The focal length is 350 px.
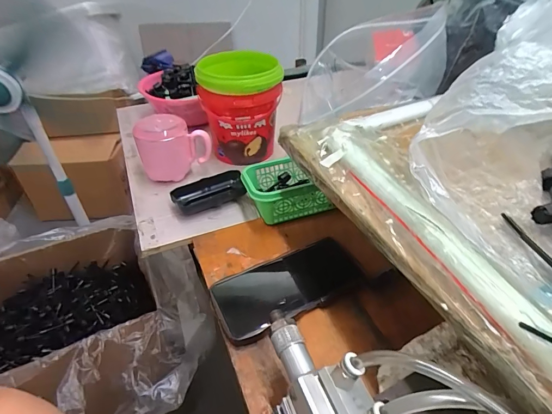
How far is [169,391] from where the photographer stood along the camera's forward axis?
1.997 feet

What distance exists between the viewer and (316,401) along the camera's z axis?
0.21m

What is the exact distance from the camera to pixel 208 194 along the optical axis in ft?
1.73

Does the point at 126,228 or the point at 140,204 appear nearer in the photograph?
the point at 140,204

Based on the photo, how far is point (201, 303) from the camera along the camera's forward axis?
70.4cm

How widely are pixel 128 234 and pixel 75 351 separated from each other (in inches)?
13.03

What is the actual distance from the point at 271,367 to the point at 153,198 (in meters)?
0.33

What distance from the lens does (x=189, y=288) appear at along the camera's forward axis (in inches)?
29.69

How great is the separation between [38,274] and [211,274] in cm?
67.9

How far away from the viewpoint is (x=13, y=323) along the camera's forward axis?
29.56 inches

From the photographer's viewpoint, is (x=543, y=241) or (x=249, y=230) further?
(x=249, y=230)

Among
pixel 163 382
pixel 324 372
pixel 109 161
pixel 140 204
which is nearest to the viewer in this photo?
pixel 324 372

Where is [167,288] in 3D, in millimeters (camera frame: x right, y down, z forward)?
(-264, 199, 846)

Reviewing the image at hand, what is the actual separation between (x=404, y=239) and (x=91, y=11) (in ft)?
5.71

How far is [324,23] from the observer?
5.461 ft

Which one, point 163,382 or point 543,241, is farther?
point 163,382

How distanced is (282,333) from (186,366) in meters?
0.44

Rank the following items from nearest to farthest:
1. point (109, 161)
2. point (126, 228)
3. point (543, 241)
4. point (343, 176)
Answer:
1. point (543, 241)
2. point (343, 176)
3. point (126, 228)
4. point (109, 161)

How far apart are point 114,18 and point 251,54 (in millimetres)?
1370

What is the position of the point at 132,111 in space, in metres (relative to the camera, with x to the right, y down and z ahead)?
(-0.322, -0.213, 0.779)

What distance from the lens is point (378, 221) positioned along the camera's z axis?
27.4cm

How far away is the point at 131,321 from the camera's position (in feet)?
2.16

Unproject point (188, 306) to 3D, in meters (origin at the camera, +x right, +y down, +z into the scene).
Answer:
(-0.180, 0.205, 0.716)
